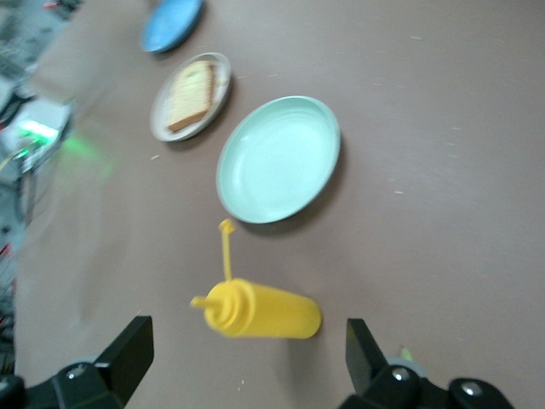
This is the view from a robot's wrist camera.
displacement to the mint green plate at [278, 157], fingertip origin, gripper axes
I'd say 0.020 meters right, 0.093 meters up and 0.341 meters forward.
Which way is the yellow squeeze bottle, left or right of the gripper jaws?
Should be left.
The yellow squeeze bottle: how far in front of the fingers, along the direction the hand points?
Looks like 0.100 meters.
